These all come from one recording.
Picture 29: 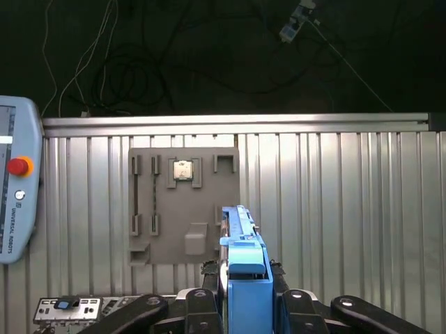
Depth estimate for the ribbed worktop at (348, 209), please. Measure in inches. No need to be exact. 21
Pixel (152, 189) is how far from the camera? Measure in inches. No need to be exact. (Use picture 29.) 20
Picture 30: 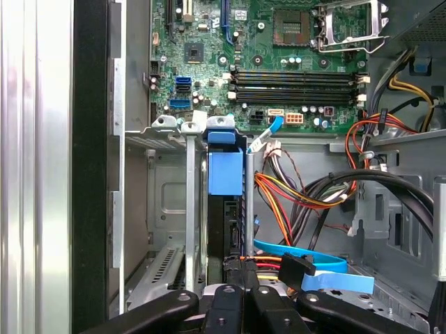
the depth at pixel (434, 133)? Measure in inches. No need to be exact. 8
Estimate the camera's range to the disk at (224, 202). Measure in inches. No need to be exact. 7
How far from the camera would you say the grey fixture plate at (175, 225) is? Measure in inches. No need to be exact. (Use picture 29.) 20
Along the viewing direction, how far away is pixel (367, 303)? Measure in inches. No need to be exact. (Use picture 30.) 9
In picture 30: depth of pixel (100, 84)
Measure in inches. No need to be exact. 6
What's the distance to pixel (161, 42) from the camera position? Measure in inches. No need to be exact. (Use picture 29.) 52
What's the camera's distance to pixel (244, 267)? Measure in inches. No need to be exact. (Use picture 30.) 6
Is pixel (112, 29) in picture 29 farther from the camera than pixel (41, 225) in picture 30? Yes
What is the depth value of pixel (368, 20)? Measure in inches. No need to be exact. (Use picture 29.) 53
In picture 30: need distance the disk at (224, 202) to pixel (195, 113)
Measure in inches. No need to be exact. 5
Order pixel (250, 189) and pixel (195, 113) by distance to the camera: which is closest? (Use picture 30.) pixel (250, 189)
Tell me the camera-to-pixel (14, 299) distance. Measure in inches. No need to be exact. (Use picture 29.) 20
